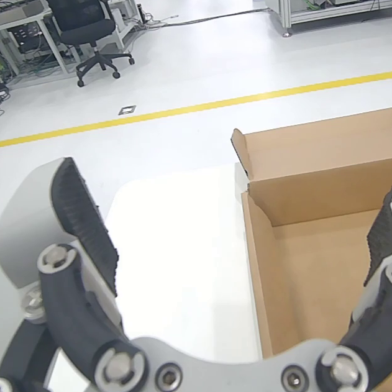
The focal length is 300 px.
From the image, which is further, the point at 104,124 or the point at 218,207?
the point at 104,124

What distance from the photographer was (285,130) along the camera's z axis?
556mm

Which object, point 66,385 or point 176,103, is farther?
point 176,103

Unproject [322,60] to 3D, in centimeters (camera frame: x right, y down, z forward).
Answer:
(98.3, -106.5, 214.8)

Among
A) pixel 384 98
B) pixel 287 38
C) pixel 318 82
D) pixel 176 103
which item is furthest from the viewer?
pixel 287 38

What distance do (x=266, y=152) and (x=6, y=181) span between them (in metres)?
2.010

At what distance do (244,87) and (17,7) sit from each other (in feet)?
8.750

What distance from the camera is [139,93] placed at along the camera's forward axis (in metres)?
2.496

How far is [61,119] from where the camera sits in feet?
8.158

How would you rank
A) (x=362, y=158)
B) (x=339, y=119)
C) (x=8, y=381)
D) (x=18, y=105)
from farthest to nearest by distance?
(x=18, y=105) → (x=339, y=119) → (x=362, y=158) → (x=8, y=381)

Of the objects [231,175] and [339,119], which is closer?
[231,175]

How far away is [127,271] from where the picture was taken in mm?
396

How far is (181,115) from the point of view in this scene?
6.765ft

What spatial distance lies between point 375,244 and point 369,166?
26.5cm

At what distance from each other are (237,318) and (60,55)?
3.623 metres

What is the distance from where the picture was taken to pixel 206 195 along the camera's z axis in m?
0.461

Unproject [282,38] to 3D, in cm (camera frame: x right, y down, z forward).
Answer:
(80.1, -147.3, 259.5)

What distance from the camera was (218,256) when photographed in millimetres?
378

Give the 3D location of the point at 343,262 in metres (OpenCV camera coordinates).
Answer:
(0.158, 0.072, 0.310)

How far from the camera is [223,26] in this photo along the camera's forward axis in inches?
126.90

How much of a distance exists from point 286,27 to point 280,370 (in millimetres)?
3135

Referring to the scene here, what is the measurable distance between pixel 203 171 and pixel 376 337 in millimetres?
443

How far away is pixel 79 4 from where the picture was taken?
2740 mm
